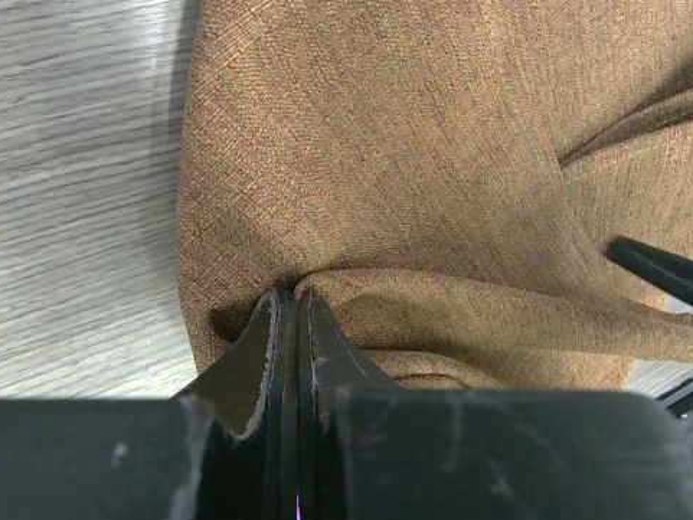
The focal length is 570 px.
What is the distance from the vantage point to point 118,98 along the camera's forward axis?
12.1 cm

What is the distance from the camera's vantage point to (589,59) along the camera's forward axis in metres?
0.19

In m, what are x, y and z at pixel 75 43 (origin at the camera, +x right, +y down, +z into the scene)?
(-0.056, -0.045, 0.111)

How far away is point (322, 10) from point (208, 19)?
0.03 m

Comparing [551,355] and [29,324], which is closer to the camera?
[29,324]

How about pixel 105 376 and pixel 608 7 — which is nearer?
pixel 105 376

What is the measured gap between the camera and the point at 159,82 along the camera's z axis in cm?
12.4

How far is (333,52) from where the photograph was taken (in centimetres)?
14.3

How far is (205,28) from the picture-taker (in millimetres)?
120

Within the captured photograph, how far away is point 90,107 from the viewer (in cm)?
11.8

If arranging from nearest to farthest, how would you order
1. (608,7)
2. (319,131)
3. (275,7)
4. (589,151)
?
(275,7), (319,131), (608,7), (589,151)

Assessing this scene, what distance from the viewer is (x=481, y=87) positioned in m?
0.17

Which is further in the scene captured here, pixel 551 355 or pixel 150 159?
pixel 551 355

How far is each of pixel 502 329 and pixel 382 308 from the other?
0.04 meters

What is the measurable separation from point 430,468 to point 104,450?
0.02m

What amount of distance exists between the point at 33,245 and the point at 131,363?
1.74 inches

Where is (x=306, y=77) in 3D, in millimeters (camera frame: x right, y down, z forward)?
(-10, -47, 142)

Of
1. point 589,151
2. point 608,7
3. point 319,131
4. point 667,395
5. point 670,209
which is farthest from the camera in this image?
point 667,395

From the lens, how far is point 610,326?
205mm

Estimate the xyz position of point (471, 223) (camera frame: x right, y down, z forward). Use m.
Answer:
(0.042, -0.012, 0.196)

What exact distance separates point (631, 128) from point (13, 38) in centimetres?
20.3

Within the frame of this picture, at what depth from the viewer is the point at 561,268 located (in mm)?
227

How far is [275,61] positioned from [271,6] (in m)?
0.01
